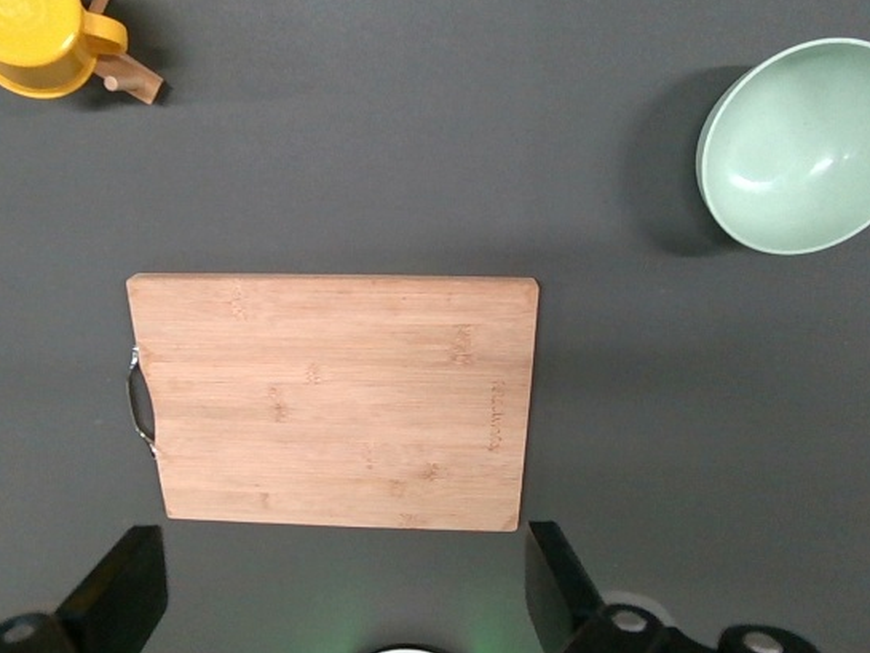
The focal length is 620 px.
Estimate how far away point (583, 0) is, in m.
0.418
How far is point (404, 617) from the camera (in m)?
0.624
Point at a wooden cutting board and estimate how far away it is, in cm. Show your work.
Pixel: (320, 401)
Edges: (152, 399), (527, 404)
Size in pixels = sqrt((527 - 152)**2 + (404 - 399)**2) = 375 px
True size ~ 32.2 cm
Depth = focal length * true size / size in pixels = 620 * 32.2 / 375 = 53.2 cm
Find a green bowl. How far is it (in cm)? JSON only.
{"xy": [794, 147], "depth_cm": 43.4}
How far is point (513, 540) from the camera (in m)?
0.581
